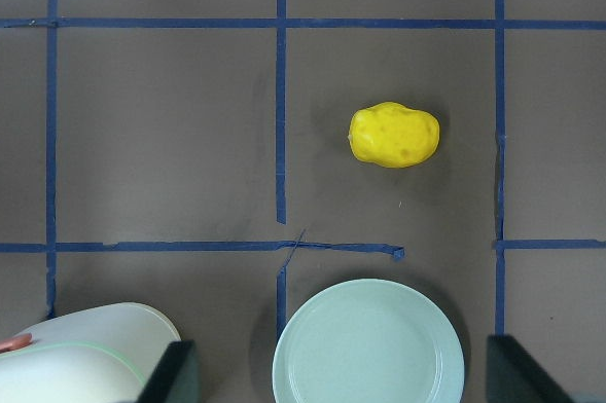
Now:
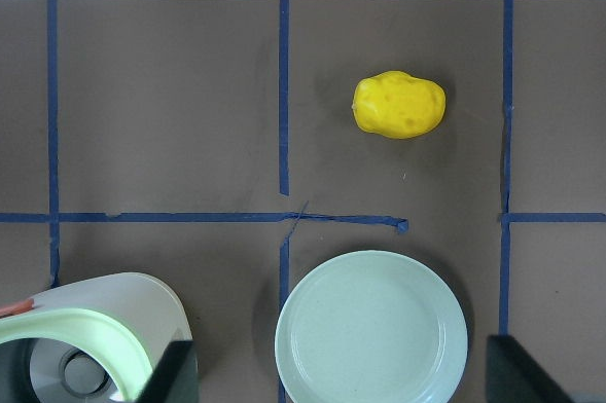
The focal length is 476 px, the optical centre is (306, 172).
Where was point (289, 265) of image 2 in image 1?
[286, 294]
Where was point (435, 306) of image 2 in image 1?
[432, 334]
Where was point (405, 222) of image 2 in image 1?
[402, 250]
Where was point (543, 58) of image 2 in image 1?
[534, 88]
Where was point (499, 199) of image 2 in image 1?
[493, 227]
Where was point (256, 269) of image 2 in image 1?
[254, 298]
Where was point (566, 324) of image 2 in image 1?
[561, 350]
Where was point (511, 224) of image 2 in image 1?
[506, 251]
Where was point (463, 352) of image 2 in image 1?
[460, 378]
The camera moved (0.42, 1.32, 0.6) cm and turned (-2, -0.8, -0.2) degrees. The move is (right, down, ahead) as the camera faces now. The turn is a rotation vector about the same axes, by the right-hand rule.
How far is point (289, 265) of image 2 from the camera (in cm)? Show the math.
In image 1: (286, 294)
Lens distortion: small
Without the rotation = (286, 294) rotated by (2, 0.8, 0.2) degrees = (292, 276)
Disparity in y = 276 - 265 = 11 px
Pixels from centre = 276 - 172 = 104 px
Depth = (focal length * move down - pixels from centre * move ahead) / disparity = (476 * 1.32 - 104 * 0.6) / 11 = (628.32 - 62.4) / 11 = 565.92 / 11 = 51.4 cm
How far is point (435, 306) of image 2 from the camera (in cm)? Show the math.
In image 1: (432, 334)
Lens distortion: small
Without the rotation = (432, 334) rotated by (2, 0.8, 0.2) degrees = (437, 317)
Disparity in y = 317 - 306 = 11 px
Pixels from centre = 317 - 172 = 145 px
Depth = (focal length * move down - pixels from centre * move ahead) / disparity = (476 * 1.32 - 145 * 0.6) / 11 = (628.32 - 87) / 11 = 541.32 / 11 = 49.2 cm
